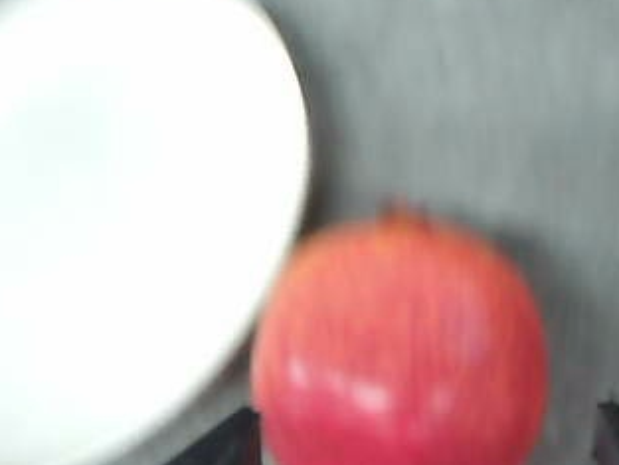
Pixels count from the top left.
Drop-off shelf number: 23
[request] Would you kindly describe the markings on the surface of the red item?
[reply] Faint streaks and shiny highlights
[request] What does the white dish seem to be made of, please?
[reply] It seems to be made of a smooth, hard material such as ceramic or plastic.
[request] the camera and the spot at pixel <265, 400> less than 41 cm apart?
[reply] Yes
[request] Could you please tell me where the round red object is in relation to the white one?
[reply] Right next to it
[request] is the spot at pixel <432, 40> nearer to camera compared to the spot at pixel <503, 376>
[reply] No
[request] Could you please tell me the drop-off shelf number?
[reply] 23
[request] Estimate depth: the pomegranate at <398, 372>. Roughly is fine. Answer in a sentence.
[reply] In this image, the depth of the pomegranate at <398, 372> is roughly 20 cm.
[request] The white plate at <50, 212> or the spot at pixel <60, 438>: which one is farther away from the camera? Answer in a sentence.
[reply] Comparing how far the white plate at <50, 212> and the spot at pixel <60, 438> are from the camera, the farther is the white plate at <50, 212>.
